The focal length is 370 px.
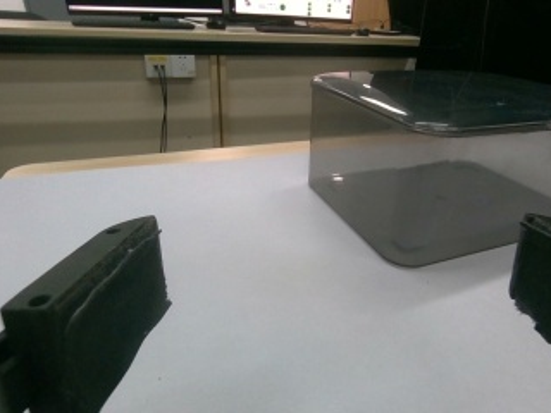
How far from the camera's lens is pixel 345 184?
0.963ft

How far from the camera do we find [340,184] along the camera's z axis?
0.990 ft

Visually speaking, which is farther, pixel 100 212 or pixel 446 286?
pixel 100 212

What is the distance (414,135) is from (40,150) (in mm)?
1437

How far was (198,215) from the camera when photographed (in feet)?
1.01

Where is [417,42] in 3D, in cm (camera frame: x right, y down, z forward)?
(51.3, -59.4, 130.9)

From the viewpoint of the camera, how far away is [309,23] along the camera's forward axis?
175.1 centimetres

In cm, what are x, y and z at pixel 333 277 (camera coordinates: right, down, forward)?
(3.8, 4.6, 23.9)

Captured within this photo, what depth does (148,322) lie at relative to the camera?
84 millimetres

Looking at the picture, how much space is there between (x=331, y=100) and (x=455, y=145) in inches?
4.51

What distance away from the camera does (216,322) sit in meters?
0.20

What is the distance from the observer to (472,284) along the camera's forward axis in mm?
234

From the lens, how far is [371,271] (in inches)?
9.69

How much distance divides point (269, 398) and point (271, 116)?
1509 millimetres

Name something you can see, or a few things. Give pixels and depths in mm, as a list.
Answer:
- box (467, 155): 212 mm

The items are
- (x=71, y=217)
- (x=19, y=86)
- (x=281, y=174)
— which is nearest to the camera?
(x=71, y=217)

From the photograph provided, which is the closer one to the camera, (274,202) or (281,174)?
(274,202)

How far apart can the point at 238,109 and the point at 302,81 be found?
0.966ft
